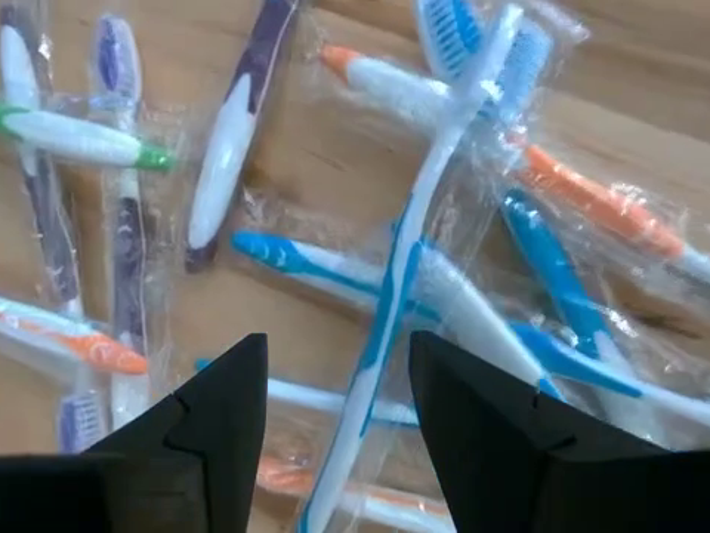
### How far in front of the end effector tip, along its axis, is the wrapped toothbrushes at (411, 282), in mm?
31 millimetres.

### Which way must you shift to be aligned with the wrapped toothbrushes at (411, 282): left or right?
Right.

